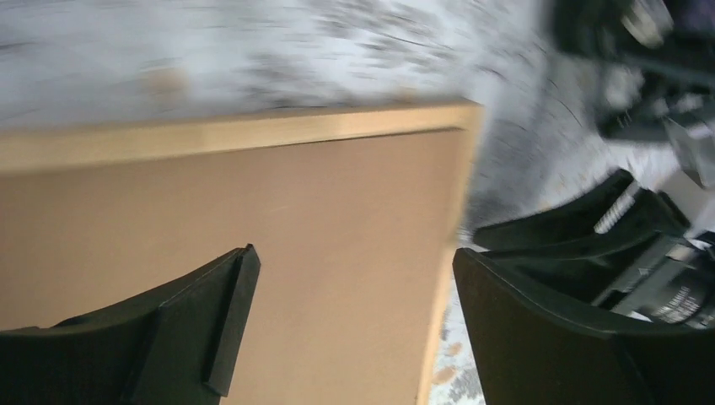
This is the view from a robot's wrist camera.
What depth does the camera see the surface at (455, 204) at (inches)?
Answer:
About 11.3 in from the camera.
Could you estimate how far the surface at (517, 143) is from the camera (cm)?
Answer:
Roughly 29.9 cm.
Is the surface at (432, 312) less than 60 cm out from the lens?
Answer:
yep
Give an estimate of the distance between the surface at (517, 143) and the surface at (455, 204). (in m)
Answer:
0.075 m
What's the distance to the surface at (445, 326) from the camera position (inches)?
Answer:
Around 14.5 in.
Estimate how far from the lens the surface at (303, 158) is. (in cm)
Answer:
It's 22.0 cm away.
